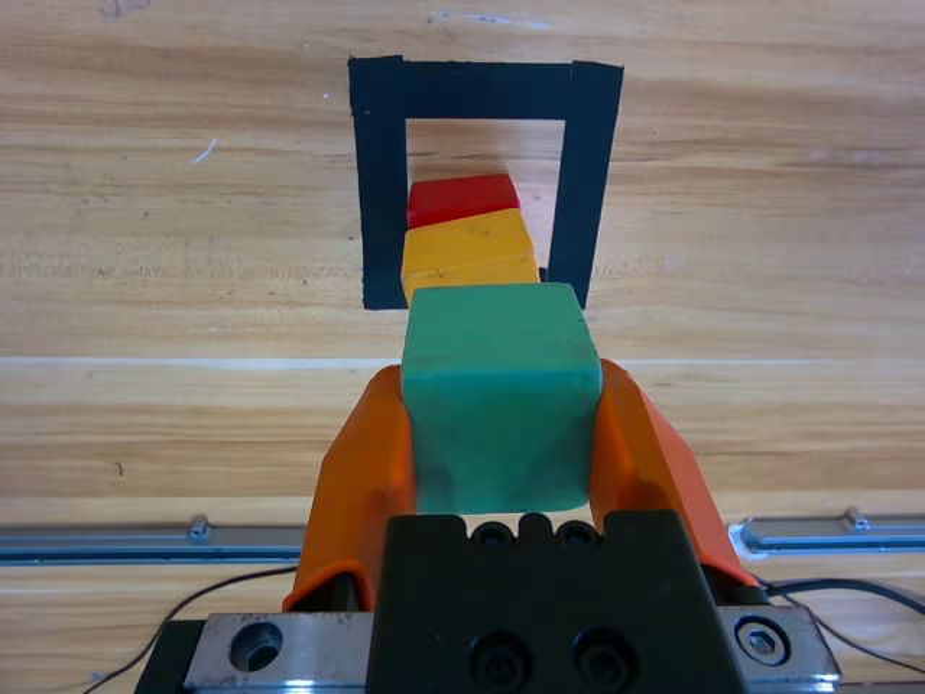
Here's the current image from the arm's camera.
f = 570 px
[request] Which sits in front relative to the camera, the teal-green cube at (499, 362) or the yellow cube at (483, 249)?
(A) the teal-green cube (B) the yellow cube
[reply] (A) the teal-green cube
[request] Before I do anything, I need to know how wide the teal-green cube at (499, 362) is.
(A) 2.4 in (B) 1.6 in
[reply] (B) 1.6 in
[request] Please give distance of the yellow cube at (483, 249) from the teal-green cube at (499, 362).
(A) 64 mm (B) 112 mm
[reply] (A) 64 mm
